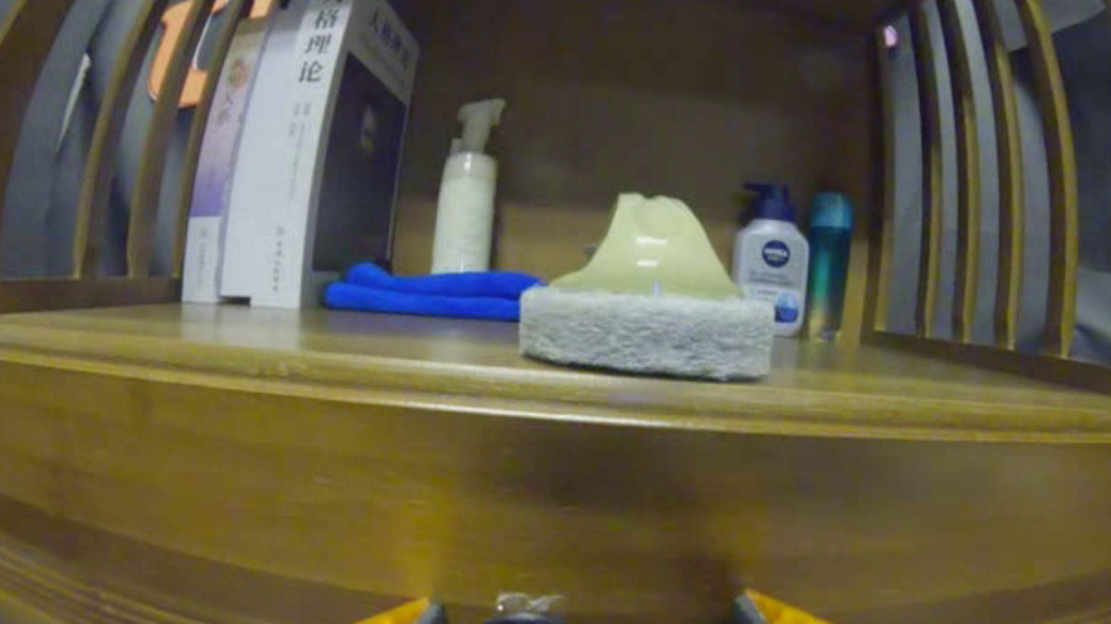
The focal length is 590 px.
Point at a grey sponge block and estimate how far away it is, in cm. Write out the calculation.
Location: (606, 329)
Edges: (520, 326), (771, 342)
Span in pixels = √((771 − 520)² + (342 − 326)²) = 252 px
True span ≈ 6.9 cm
Depth = focal length × true span ÷ span in pixels = 590 × 6.9 ÷ 252 = 16.2 cm
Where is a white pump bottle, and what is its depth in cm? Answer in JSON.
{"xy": [469, 178], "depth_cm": 42.2}
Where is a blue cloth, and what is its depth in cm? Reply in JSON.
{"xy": [452, 292], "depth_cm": 33.9}
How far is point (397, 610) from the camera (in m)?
0.13
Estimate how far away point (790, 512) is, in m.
0.14
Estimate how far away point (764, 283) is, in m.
0.45
